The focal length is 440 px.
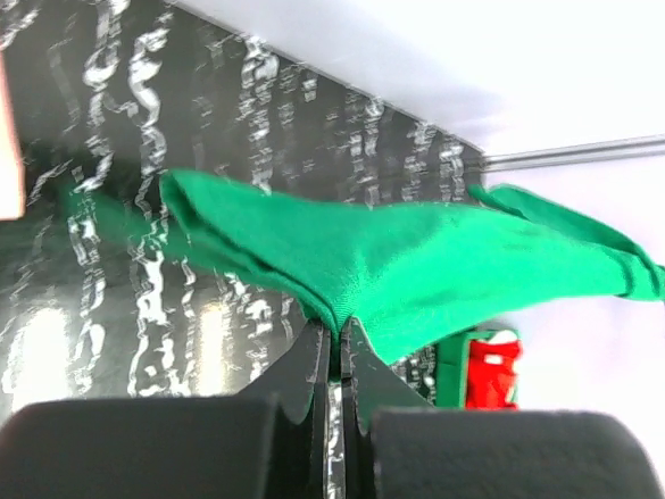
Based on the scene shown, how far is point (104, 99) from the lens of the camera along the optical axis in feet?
1.343

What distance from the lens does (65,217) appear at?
389 mm

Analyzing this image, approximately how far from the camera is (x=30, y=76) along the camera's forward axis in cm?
36.9

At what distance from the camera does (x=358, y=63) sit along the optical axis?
58.6cm

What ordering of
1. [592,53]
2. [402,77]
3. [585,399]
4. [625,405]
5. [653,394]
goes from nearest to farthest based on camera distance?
[625,405] < [592,53] < [402,77] < [653,394] < [585,399]

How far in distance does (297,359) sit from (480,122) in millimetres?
777

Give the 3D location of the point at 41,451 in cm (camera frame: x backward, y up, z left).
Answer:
(-3.1, -1.4, 2.1)

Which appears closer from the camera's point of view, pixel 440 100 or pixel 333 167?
pixel 333 167

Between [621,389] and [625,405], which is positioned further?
[621,389]

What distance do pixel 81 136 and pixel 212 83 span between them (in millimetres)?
151

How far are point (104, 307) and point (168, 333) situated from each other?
0.233 feet

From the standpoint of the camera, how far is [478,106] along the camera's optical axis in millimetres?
708

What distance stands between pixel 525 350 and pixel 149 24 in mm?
893

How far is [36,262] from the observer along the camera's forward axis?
1.230 feet

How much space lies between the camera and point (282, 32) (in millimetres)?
517

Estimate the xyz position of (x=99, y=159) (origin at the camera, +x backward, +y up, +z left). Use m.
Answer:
(-0.407, 0.082, 0.212)

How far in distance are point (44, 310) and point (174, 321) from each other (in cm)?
11.8

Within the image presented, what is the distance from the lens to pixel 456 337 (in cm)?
80.1

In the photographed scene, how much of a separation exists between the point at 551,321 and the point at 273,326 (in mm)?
635

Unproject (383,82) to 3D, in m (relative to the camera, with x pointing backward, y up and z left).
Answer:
(-0.639, 0.239, -0.074)

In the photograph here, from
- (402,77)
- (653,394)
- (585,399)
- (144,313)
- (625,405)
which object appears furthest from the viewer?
(585,399)

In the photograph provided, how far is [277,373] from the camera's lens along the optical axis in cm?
9.2

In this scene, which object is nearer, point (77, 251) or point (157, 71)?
point (77, 251)
